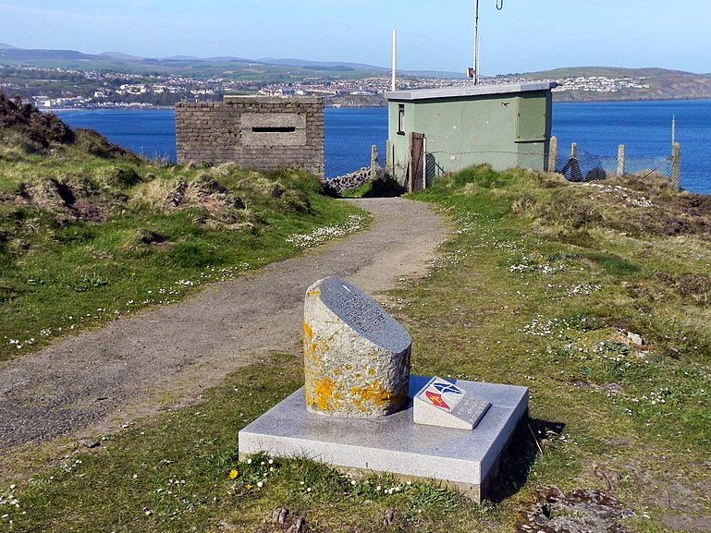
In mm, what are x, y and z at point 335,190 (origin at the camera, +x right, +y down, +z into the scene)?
(-735, -2740, 29929)

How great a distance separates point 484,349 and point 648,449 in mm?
3091

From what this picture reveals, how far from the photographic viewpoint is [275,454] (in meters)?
6.44

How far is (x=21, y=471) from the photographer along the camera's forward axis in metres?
6.62

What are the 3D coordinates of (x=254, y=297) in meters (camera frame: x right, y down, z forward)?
(-1.57, 0.49, 12.87)

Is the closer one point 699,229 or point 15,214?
point 15,214

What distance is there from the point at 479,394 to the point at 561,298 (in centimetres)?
555

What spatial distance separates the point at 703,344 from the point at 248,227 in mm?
9728

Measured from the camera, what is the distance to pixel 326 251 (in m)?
17.0

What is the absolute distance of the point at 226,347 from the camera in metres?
10.3

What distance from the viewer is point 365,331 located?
6.66 m

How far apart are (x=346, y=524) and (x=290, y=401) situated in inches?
65.4

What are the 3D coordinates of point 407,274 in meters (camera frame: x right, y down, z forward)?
(0.91, 0.15, 14.55)

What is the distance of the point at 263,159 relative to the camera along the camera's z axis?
28.3m

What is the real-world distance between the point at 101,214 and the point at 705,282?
37.4 feet

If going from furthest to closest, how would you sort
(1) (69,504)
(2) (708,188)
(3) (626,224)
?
(2) (708,188)
(3) (626,224)
(1) (69,504)

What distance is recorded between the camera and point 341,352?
21.6ft

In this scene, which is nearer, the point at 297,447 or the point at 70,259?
the point at 297,447

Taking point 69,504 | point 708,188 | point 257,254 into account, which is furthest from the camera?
point 708,188

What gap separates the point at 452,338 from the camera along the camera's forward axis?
10.6 metres

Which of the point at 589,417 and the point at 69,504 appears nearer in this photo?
the point at 69,504

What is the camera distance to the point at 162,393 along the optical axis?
28.1 feet

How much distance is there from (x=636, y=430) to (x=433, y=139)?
22.6 m
